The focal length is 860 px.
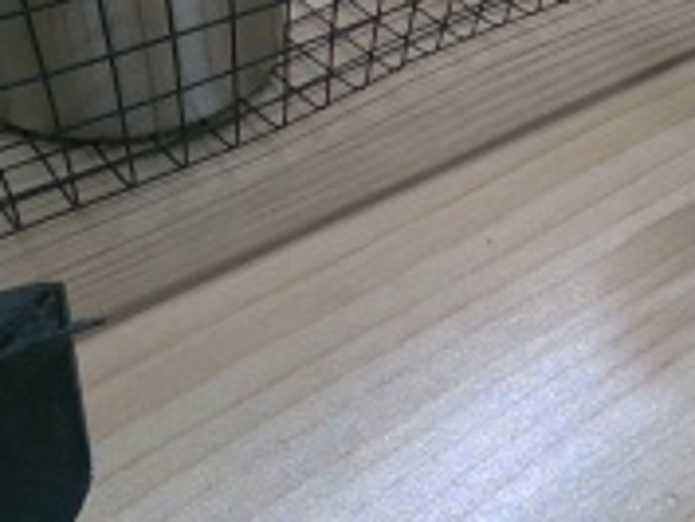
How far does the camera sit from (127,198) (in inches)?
8.23

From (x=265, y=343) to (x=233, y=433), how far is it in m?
0.022

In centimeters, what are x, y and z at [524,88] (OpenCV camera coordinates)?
(5.0, -4.9, 24.3)

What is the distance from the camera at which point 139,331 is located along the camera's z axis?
0.598ft

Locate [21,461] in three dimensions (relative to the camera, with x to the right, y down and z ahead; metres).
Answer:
(-0.031, 0.019, 0.083)

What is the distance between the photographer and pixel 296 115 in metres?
0.232

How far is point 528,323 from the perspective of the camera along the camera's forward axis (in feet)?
0.609

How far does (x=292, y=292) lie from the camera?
0.624 feet

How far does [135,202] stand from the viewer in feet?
0.683

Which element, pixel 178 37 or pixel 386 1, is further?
pixel 386 1

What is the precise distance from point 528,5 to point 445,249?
11.1 cm

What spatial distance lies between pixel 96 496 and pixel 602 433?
98 mm

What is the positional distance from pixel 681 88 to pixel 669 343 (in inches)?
3.81

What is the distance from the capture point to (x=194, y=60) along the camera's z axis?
0.681ft

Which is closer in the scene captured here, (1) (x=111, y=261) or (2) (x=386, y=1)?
(1) (x=111, y=261)

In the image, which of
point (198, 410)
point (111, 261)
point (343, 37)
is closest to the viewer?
point (198, 410)

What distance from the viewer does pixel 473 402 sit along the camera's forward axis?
17.2 cm

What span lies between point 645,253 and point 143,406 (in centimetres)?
12.0

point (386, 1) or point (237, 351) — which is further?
point (386, 1)

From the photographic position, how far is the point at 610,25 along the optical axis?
0.266m

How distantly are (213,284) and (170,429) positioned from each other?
0.038m

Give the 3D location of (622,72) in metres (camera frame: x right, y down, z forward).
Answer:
(0.081, -0.055, 0.250)

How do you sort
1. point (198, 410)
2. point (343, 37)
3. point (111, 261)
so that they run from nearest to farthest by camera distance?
1. point (198, 410)
2. point (111, 261)
3. point (343, 37)
